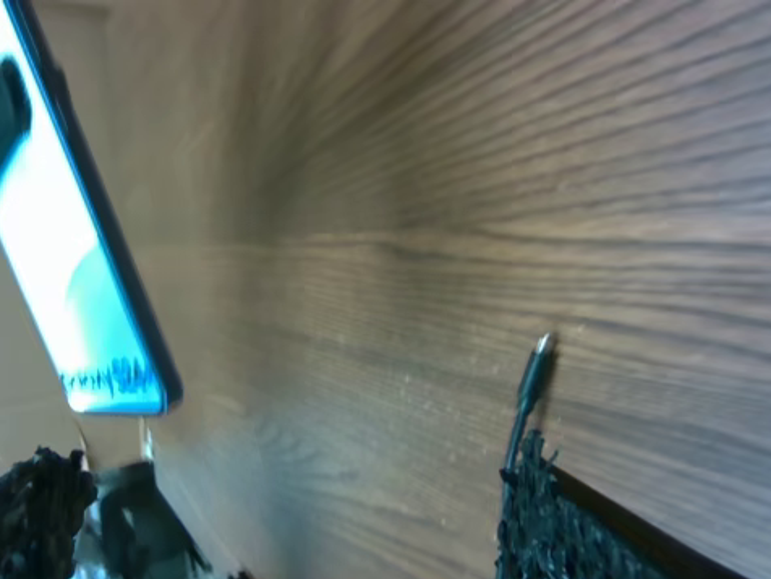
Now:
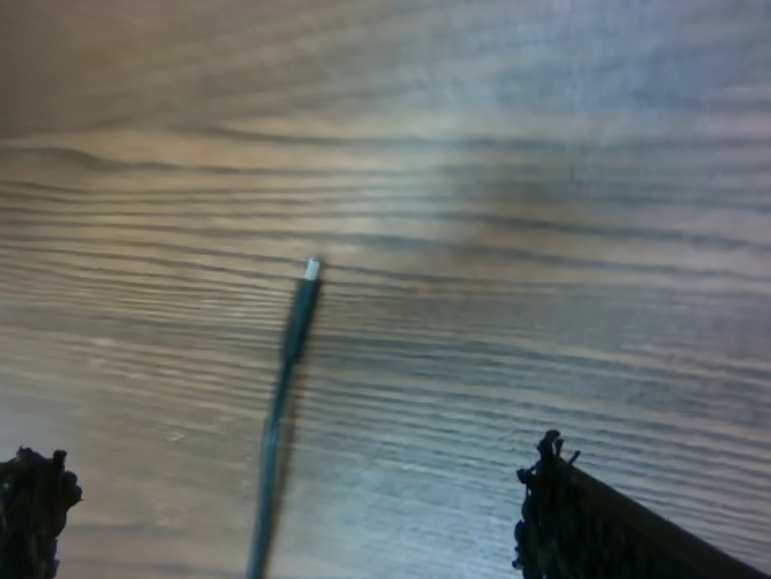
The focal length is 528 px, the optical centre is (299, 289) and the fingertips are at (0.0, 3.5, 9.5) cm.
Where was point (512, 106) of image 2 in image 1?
[721, 212]
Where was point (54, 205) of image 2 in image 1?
[379, 280]
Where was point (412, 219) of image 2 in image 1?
[629, 309]
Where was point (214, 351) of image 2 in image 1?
[478, 397]
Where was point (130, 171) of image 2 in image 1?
[423, 259]
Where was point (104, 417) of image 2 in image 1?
[407, 434]
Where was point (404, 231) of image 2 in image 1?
[622, 318]
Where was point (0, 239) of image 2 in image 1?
[349, 301]
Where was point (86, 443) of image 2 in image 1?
[396, 451]
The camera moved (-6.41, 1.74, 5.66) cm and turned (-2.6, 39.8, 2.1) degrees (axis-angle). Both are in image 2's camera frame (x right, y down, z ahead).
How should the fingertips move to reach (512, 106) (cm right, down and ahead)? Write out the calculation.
Match in image 1: (721, 212)
Lens distortion: small
Corrected for the turn = (721, 212) rotated by (2.6, -39.8, -2.1) degrees = (287, 200)
Parallax in x = 287 - 512 = -225 px
Pixels from centre = 287 - 299 = -12 px
Depth = (focal length × move right - pixels from centre × move ahead) / parallax = (528 × (-6.41) - (-12) × 5.66) / (-225) = (-3384.48 - (-67.92)) / (-225) = -3316.56 / (-225) = 14.7 cm
Right of the camera = (x - centre x) × depth / focal length = (512 - 299) × 14.7 / 528 = 5.9 cm
Down from the camera = (y - centre y) × depth / focal length = (106 - 289) × 14.7 / 528 = -5.1 cm
Offset = (right, down, depth) - fingertips = (5.9, -5.1, 14.7) - (0.0, 3.5, 9.5) = (5.9, -8.6, 5.2) cm
If I closed now, would that point be between the fingertips? no
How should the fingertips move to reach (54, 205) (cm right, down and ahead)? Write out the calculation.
Match in image 1: (379, 280)
Lens distortion: small
Corrected for the turn = (379, 280) rotated by (2.6, -39.8, -2.1) degrees = (-22, 256)
Parallax in x = -22 - 54 = -76 px
Pixels from centre = -22 - 299 = -321 px
Depth = (focal length × move right - pixels from centre × move ahead) / parallax = (528 × (-6.41) - (-321) × 5.66) / (-76) = (-3384.48 - (-1816.86)) / (-76) = -1567.62 / (-76) = 20.6 cm
Right of the camera = (x - centre x) × depth / focal length = (54 - 299) × 20.6 / 528 = -9.6 cm
Down from the camera = (y - centre y) × depth / focal length = (205 - 289) × 20.6 / 528 = -3.3 cm
Offset = (right, down, depth) - fingertips = (-9.6, -3.3, 20.6) - (0.0, 3.5, 9.5) = (-9.6, -6.8, 11.1) cm
If I closed now, would that point be between the fingertips? no
